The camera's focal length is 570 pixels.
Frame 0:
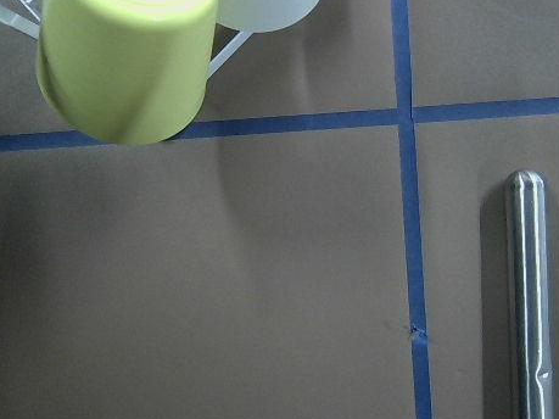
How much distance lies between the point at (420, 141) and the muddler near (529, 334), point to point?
13.0 centimeters
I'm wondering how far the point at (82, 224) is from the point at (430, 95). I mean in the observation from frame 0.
22.8 centimeters
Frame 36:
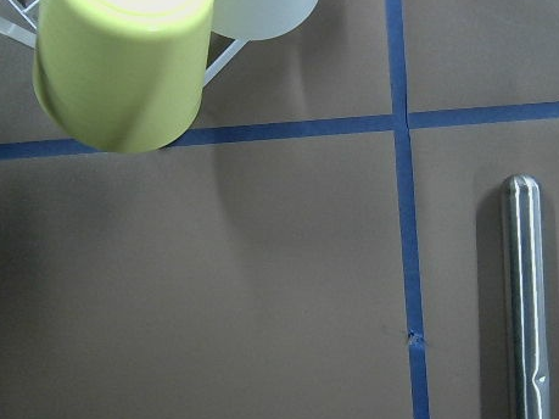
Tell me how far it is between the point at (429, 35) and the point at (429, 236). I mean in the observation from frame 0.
12.1 centimeters
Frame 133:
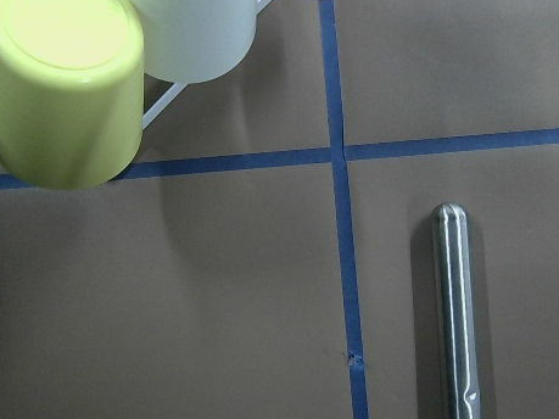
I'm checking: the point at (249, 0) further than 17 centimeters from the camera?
Yep
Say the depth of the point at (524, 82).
35.9 centimeters
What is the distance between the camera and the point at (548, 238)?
35.6 centimeters
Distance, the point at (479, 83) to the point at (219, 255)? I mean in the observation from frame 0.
18.9 centimeters
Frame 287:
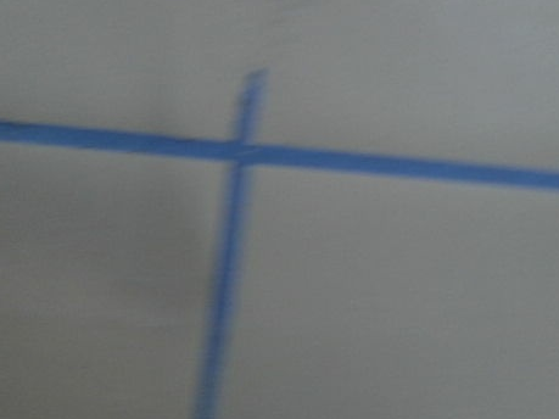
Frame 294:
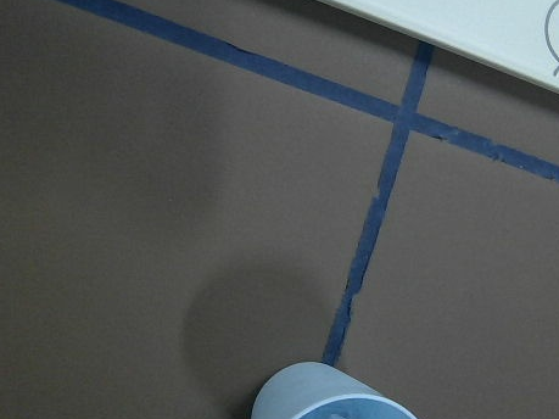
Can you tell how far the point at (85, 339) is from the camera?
28.3 centimeters
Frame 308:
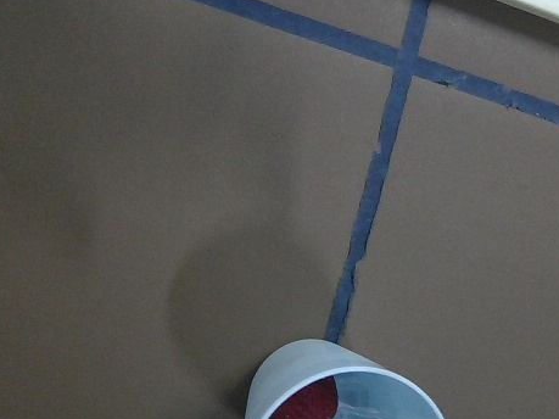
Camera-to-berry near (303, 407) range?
24.7 centimeters
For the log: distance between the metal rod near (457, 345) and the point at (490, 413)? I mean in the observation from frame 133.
5.6 centimeters
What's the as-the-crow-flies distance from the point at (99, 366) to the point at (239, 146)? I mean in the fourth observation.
11.9 centimeters
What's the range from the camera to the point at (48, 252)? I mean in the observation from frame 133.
37.5 centimeters
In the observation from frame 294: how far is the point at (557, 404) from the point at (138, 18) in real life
31.9 centimeters
